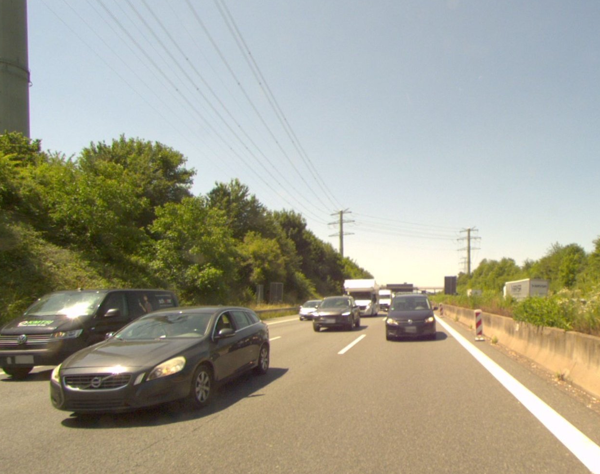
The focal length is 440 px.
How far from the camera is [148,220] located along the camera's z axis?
41.5 m

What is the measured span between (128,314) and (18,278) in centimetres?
1432

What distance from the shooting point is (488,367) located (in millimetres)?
8804

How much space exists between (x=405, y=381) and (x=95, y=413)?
4.96 metres

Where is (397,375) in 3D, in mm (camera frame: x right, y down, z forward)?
(2024, 2854, 8626)

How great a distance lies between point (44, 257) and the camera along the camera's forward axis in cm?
2755

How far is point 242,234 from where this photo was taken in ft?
203

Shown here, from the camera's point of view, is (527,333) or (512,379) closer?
(512,379)

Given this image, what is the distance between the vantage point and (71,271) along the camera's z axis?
27889 millimetres

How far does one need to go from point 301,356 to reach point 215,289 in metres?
27.3

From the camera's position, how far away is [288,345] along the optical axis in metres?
16.1

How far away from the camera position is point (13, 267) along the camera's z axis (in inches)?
984

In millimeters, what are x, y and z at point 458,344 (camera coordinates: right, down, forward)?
(5225, 3495, 13442)

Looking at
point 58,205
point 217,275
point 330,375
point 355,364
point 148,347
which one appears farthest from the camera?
point 217,275

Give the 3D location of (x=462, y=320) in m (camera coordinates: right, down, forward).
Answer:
(8.91, 4.47, 22.47)

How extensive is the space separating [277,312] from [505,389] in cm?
3722

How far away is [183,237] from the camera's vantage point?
129 ft

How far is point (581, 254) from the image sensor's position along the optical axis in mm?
66247

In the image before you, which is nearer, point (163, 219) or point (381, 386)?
point (381, 386)

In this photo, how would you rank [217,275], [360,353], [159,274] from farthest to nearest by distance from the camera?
1. [159,274]
2. [217,275]
3. [360,353]

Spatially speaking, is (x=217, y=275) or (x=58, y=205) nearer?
(x=58, y=205)

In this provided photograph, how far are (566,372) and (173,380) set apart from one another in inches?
239

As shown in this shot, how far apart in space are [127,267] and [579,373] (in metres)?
31.3
